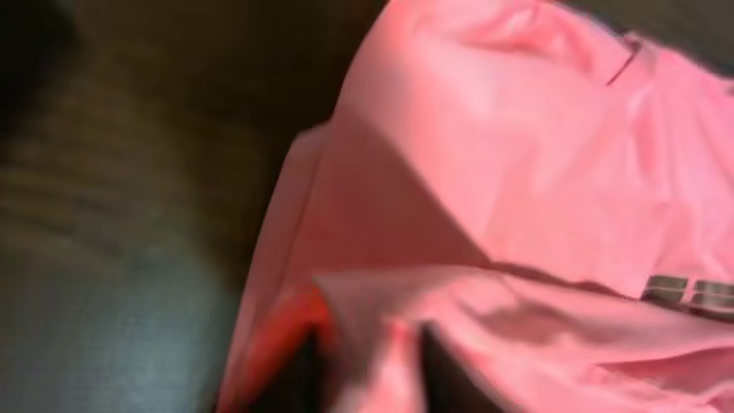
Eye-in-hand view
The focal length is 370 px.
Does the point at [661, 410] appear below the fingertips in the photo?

yes

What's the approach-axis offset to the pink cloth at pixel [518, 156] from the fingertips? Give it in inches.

5.2

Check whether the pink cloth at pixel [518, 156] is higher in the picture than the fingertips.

yes

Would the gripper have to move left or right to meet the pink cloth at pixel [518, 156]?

right

